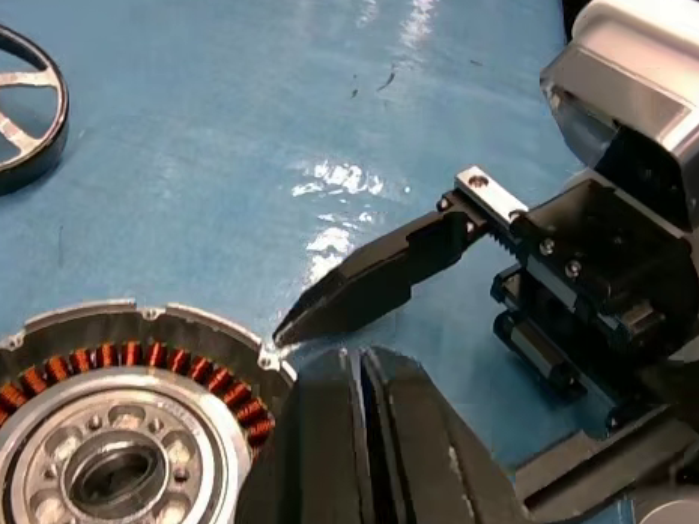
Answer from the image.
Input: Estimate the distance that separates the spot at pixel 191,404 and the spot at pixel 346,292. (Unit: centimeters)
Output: approx. 6.5 centimetres
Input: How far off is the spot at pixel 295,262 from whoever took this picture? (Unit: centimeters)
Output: approx. 22.9 centimetres
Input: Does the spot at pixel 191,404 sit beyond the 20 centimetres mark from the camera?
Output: no
